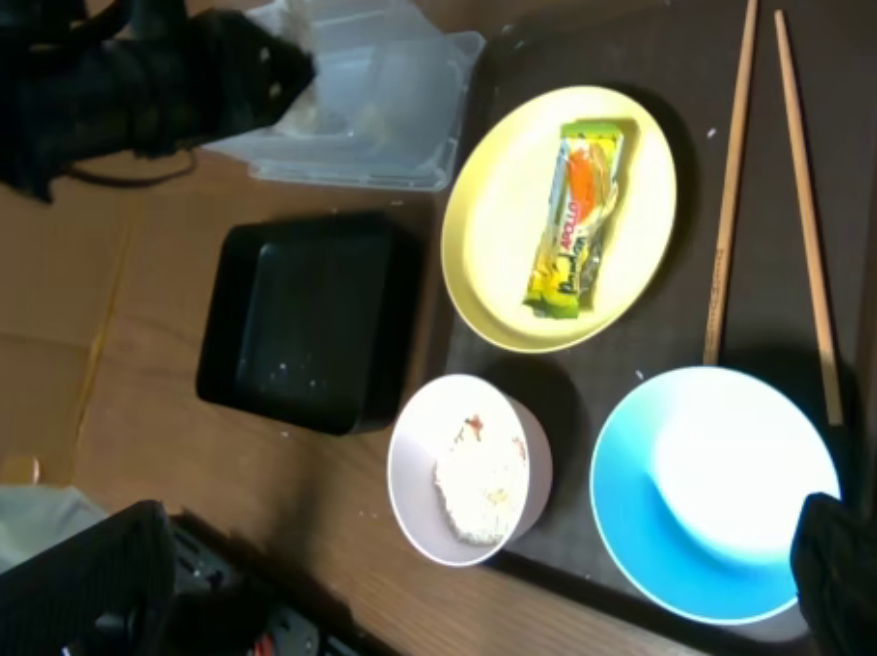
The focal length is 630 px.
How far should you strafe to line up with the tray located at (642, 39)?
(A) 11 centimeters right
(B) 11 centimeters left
(A)
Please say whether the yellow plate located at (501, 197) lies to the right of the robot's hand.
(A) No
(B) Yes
(B)
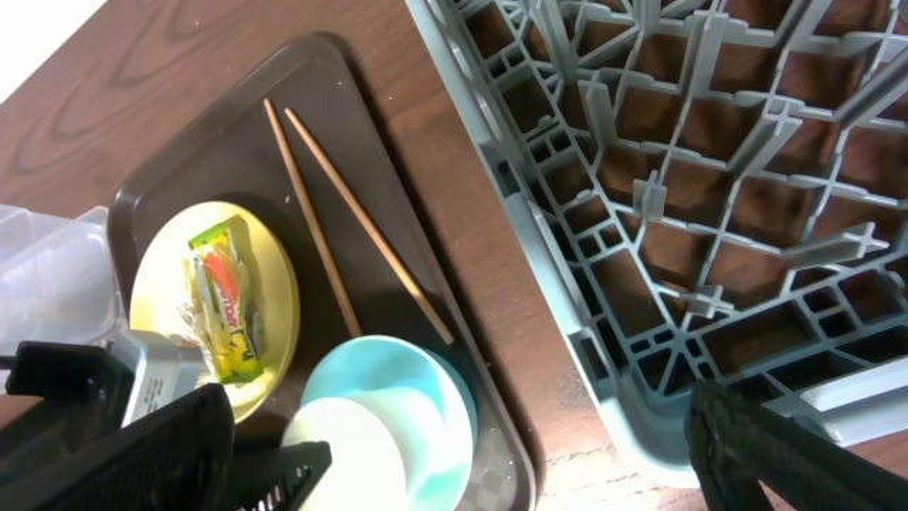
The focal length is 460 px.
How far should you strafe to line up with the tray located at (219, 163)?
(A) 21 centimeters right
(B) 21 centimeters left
(B)
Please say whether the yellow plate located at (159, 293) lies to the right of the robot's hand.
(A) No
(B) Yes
(A)
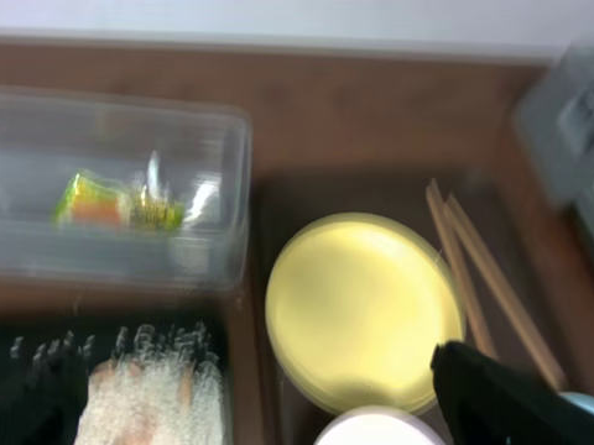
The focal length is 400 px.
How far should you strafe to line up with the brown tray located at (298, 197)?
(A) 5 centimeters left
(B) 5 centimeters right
(B)
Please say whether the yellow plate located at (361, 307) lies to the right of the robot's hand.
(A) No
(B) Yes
(B)
